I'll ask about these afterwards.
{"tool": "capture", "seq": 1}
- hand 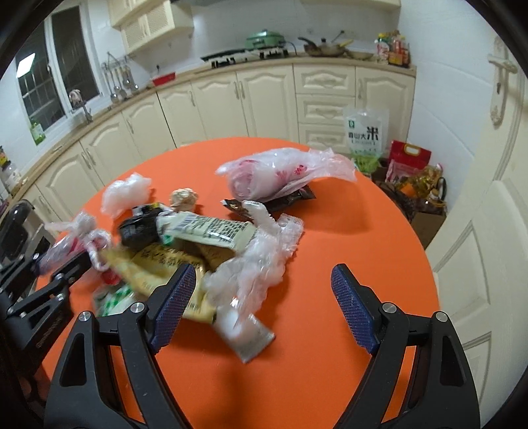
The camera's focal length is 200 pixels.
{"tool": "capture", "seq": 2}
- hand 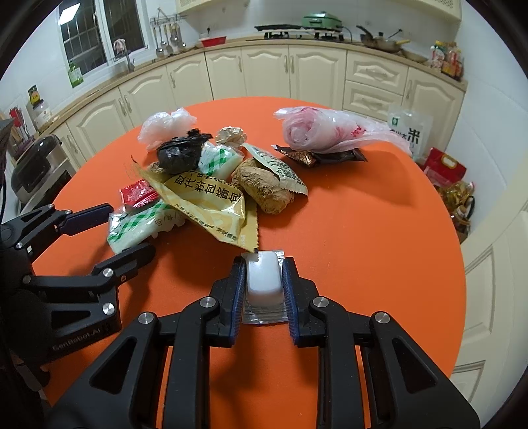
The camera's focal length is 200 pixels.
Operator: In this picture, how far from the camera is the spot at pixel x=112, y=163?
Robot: The camera is 250 mm from the spot at pixel x=112, y=163.
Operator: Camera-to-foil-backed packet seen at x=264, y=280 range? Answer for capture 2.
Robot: Around 106 mm.
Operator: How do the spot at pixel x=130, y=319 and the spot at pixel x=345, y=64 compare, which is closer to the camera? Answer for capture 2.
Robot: The closer one is the spot at pixel x=130, y=319.
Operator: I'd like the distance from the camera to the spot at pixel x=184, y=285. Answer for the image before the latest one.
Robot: The depth is 92 mm.
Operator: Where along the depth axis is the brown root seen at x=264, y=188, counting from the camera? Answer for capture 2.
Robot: About 145 mm from the camera.
